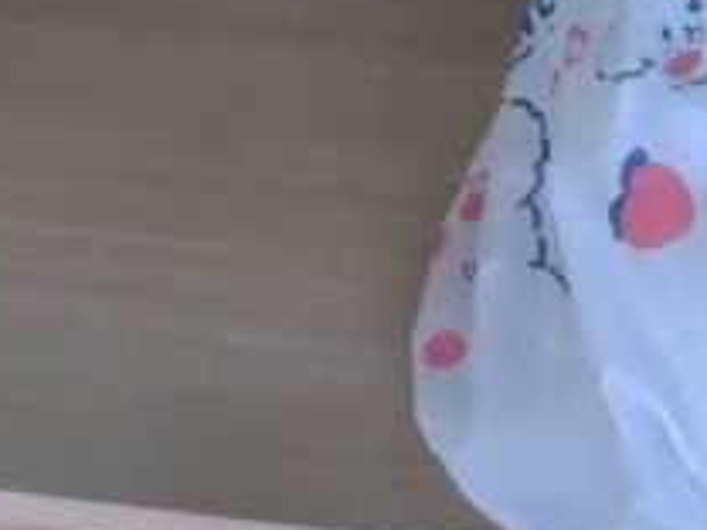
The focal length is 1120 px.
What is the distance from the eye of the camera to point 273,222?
520 mm

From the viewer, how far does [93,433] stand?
1.439 ft

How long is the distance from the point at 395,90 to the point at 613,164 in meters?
0.230

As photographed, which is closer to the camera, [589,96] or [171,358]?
[589,96]

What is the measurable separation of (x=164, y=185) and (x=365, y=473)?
17.3 centimetres

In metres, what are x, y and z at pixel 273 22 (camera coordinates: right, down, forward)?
(-0.044, -0.126, 0.608)

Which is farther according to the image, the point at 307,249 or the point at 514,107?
the point at 307,249

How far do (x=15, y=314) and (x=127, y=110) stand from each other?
0.434ft

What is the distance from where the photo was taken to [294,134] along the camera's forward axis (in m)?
0.557

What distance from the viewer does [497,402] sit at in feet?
1.339

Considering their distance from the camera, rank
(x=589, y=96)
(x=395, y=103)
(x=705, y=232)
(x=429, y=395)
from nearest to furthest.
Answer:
1. (x=705, y=232)
2. (x=589, y=96)
3. (x=429, y=395)
4. (x=395, y=103)

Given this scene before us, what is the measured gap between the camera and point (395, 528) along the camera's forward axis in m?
0.427

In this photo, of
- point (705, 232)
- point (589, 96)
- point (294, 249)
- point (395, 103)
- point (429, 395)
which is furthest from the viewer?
point (395, 103)

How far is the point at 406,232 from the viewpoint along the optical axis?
0.523 metres

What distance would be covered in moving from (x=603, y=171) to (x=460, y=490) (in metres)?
0.123

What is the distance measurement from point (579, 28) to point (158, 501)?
0.749 feet

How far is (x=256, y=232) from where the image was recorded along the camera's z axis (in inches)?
20.24

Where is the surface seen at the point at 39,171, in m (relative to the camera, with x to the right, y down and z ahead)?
(-0.149, -0.043, 0.524)

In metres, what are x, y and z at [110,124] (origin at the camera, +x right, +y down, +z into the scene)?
(-0.120, -0.068, 0.548)

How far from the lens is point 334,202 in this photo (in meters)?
0.531

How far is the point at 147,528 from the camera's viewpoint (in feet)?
1.414

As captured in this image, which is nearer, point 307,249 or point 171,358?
point 171,358

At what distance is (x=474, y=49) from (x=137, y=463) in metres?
0.296
